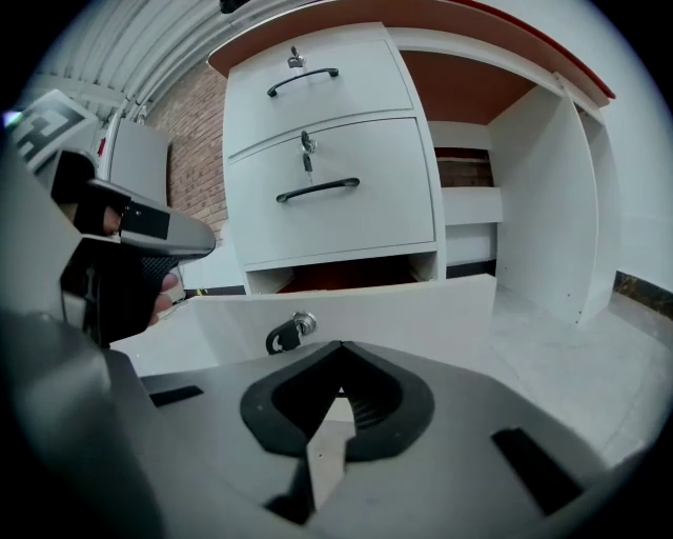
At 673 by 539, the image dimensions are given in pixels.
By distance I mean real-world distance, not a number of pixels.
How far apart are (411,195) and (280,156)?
193 millimetres

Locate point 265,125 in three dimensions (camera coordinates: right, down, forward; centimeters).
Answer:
(-12.0, -21.8, 18.4)

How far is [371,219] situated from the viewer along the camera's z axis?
20.2cm

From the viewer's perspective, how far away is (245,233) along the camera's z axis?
0.761 feet

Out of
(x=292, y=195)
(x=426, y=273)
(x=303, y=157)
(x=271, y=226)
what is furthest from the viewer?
(x=426, y=273)

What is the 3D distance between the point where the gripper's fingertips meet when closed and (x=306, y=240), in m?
0.153

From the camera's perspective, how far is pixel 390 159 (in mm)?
179

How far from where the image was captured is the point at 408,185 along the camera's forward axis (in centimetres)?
18.4

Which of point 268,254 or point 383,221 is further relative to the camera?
point 268,254

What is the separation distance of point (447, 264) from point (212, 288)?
1.457m

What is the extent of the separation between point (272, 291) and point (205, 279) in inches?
42.92

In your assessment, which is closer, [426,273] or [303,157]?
[303,157]

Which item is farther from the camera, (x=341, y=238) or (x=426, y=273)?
(x=426, y=273)

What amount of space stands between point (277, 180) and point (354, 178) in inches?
4.49

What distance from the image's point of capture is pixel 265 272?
11.37 inches

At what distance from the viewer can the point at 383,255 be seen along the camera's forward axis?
0.696 ft

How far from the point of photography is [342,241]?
215 millimetres

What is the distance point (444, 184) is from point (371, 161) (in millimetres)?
701

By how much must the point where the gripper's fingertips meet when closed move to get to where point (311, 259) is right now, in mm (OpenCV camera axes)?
(-38, -63, 121)

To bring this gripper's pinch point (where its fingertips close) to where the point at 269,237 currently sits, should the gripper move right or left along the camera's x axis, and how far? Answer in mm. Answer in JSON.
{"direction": "left", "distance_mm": 105}

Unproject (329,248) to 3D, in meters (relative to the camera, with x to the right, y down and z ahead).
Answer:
(-0.018, -0.024, 0.220)

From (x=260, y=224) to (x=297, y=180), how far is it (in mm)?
88

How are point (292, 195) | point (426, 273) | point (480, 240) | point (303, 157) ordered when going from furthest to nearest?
point (480, 240) > point (426, 273) > point (292, 195) > point (303, 157)

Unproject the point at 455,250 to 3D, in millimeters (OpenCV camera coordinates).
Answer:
(544, -78, 667)

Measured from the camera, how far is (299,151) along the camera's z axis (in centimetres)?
19.1

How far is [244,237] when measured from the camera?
0.768 ft
